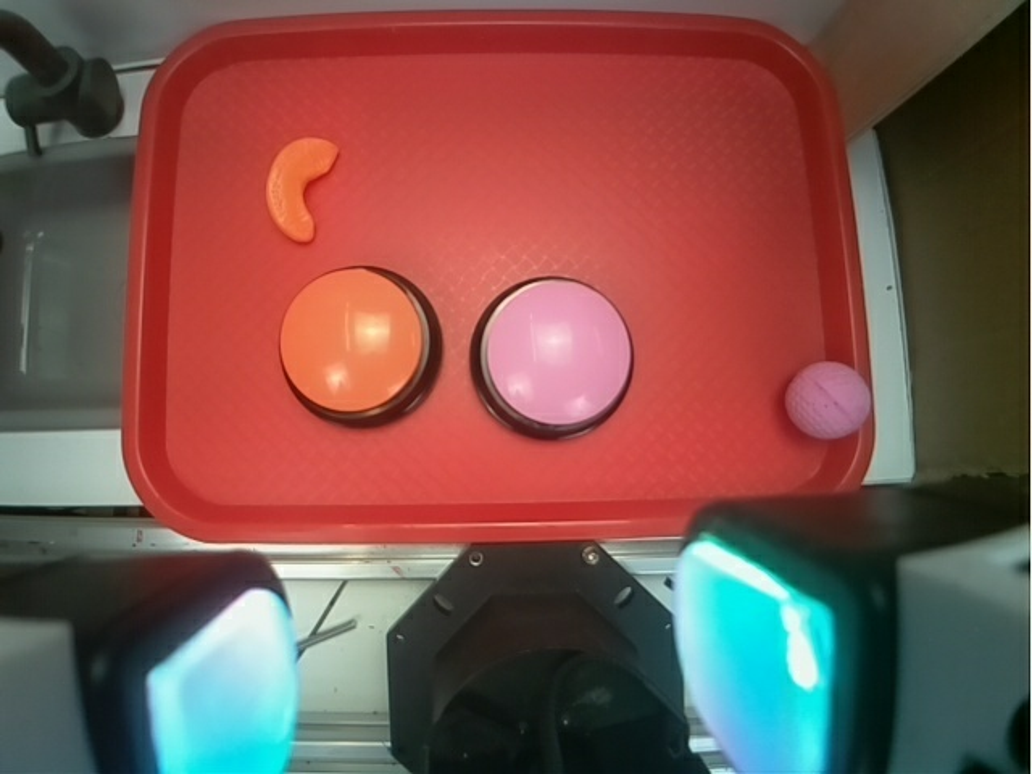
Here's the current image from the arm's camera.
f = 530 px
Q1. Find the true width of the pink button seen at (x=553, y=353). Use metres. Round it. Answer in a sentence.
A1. The real-world width of the pink button seen at (x=553, y=353) is close to 0.08 metres.

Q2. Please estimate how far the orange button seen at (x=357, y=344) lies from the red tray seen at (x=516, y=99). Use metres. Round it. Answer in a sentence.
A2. The real-world distance between the orange button seen at (x=357, y=344) and the red tray is approximately 0.18 metres.

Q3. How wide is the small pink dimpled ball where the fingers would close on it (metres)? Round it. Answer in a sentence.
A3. In reality, the small pink dimpled ball is 0.04 metres wide.

